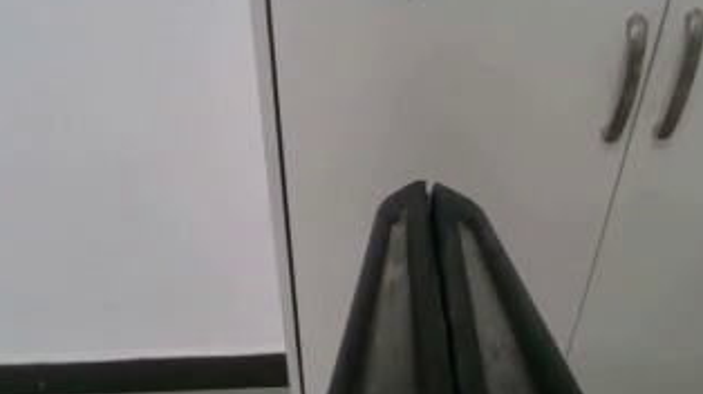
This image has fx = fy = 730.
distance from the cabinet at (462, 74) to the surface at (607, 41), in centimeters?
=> I get 10.7 cm.
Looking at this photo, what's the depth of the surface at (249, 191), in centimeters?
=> 97.1 cm, roughly.
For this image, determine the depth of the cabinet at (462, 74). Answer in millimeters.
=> Estimated at 534 mm.
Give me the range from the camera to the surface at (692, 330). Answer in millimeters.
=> The depth is 736 mm.
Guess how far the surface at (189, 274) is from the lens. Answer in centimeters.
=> Maybe 106.2 cm.
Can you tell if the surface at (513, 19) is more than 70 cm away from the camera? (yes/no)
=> no
